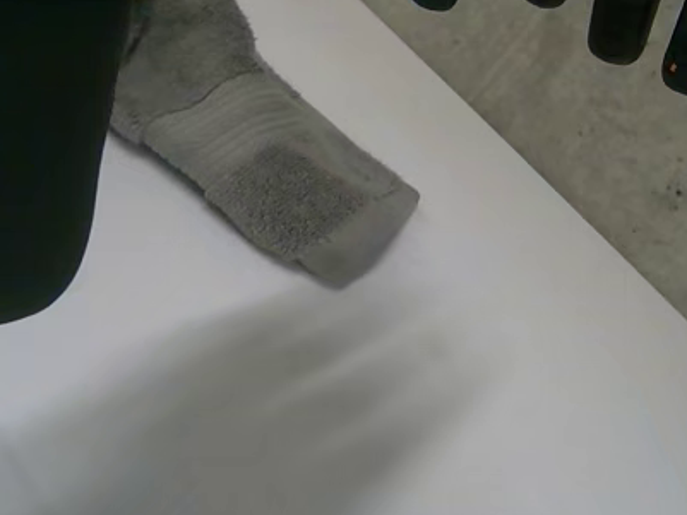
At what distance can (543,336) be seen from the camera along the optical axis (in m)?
0.46

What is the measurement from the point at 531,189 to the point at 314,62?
223 millimetres

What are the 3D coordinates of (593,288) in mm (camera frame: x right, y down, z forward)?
(205, 25, 538)

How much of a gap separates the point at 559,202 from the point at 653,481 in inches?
10.88

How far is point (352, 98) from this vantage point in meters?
0.55

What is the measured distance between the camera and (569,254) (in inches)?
21.85

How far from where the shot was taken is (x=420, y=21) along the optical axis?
688mm

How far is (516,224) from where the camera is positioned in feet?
1.77

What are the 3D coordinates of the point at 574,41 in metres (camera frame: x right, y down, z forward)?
(0.214, -0.200, 0.602)

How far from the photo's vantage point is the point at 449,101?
2.112 ft

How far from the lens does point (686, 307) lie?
0.59m

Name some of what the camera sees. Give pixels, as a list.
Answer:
- crumpled grey towel (264, 170)

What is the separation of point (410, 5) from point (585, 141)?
0.23 meters

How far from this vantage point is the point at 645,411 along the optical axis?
463 millimetres

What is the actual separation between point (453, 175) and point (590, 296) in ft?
0.48
